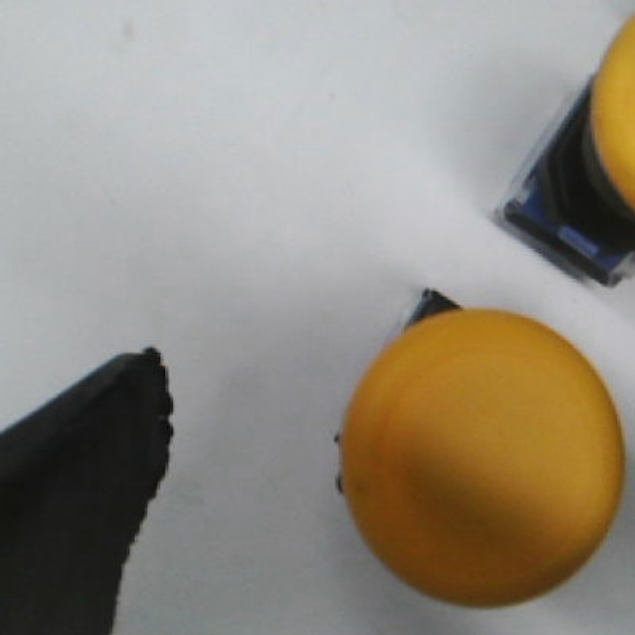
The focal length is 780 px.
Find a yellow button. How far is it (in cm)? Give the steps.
Location: (481, 443)
Opposite edges: (482, 310), (482, 605)
Apparent size = 605 - 310 = 295 px
Actual size: about 3.8 cm
Distance = focal length * actual size / apparent size = 780 * 3.8 / 295 = 10.0 cm
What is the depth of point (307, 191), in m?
0.181
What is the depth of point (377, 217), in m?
0.182
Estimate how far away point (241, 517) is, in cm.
17.3
